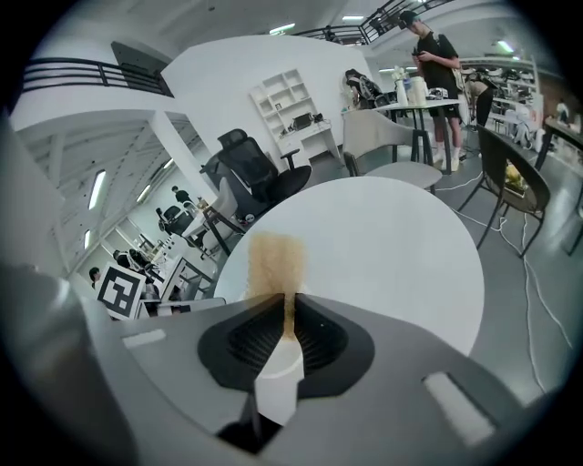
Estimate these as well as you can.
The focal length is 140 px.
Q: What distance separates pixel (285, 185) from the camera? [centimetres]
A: Approximately 117.9 centimetres
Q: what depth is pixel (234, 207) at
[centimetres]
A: Approximately 110.1 centimetres
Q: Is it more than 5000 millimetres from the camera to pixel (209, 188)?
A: No
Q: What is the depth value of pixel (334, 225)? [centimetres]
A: Approximately 28.1 centimetres
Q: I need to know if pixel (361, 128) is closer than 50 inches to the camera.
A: Yes
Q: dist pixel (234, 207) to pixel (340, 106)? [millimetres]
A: Approximately 2583 millimetres
